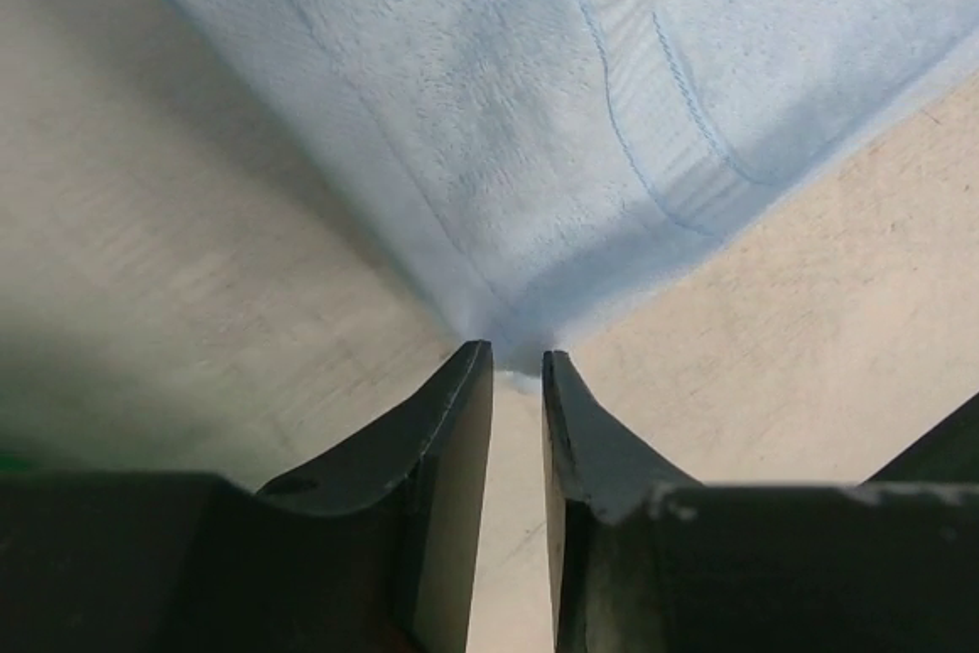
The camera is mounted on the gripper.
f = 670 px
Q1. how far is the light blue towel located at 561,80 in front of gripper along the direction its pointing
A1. 56 mm

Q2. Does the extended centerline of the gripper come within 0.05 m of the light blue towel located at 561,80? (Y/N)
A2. Y

